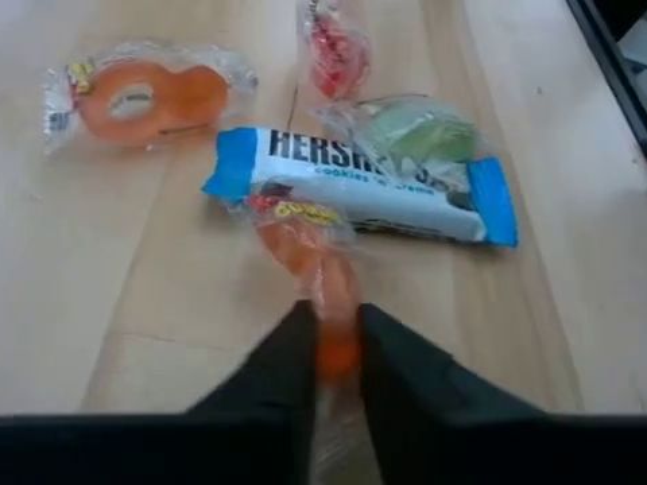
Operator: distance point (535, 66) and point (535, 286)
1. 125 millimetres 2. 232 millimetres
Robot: 1
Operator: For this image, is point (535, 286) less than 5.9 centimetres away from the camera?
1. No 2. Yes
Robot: 1
